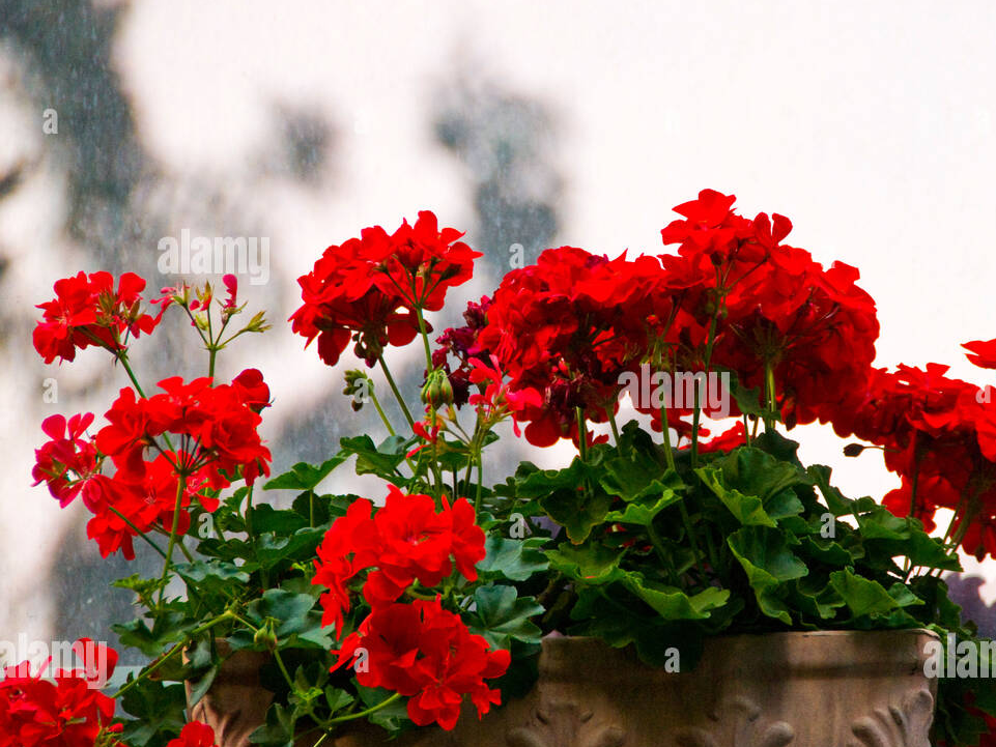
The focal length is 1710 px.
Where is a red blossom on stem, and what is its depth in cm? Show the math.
Location: (92, 315)
Endpoints: (32, 336), (165, 303)
Span in pixels = sqrt((165 - 32)^2 + (336 - 303)^2) = 137 px
Actual span: about 7.7 cm
Depth = focal length * actual span / span in pixels = 1710 * 7.7 / 137 = 96.1 cm
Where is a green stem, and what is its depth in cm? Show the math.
Location: (171, 538)
Endpoints: (160, 606), (182, 475)
Span in pixels = sqrt((182 - 160)^2 + (606 - 475)^2) = 133 px
Actual span: about 7.3 cm
Depth = focal length * actual span / span in pixels = 1710 * 7.3 / 133 = 93.9 cm
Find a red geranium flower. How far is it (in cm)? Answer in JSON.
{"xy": [969, 458], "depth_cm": 102.5}
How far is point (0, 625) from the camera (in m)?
1.27
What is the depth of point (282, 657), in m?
0.92
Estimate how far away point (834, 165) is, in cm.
130.0
